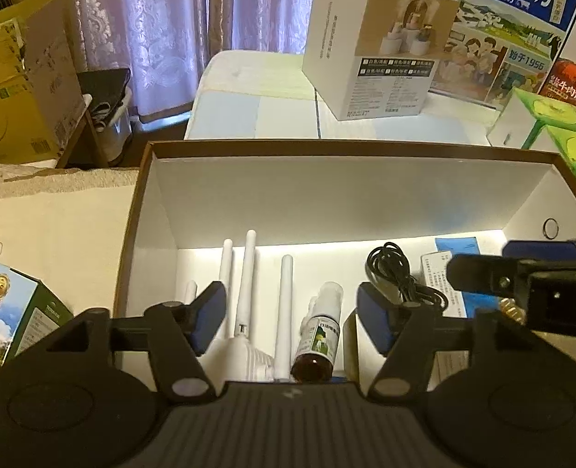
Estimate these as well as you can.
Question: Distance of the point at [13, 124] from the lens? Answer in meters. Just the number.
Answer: 0.636

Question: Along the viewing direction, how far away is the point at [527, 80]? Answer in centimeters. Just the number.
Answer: 43.0

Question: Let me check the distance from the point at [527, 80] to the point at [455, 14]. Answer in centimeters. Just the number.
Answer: 23.5

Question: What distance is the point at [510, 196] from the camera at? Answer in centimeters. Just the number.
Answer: 27.8

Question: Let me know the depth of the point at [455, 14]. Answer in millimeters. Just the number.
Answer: 310

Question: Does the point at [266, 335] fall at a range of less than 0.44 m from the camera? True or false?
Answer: True

